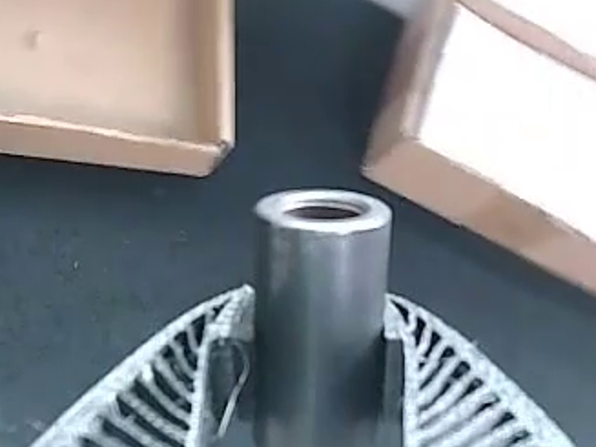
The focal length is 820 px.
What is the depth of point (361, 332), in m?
0.12
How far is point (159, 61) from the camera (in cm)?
40.4
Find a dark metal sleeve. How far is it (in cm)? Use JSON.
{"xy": [321, 249], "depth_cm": 11.5}
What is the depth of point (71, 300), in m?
0.35
